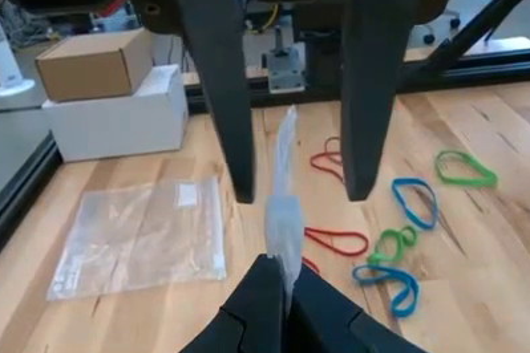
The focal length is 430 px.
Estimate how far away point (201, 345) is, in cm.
6.2
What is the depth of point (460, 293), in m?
0.320
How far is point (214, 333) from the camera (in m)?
0.066
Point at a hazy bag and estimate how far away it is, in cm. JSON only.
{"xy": [146, 235], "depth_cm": 42.3}
